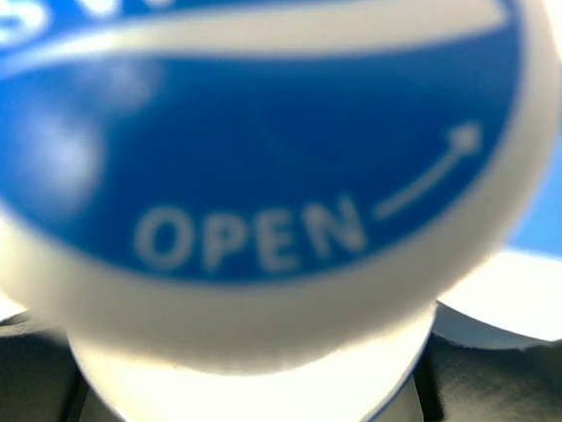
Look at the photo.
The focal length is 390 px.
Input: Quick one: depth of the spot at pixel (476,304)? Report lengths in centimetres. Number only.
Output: 27.8
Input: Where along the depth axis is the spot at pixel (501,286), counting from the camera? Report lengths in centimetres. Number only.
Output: 28.3
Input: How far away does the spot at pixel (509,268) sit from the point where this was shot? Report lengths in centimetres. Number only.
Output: 28.8
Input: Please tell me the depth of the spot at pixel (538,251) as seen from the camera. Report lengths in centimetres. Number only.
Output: 29.0
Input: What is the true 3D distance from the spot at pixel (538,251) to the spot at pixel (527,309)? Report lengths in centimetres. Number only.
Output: 4.5
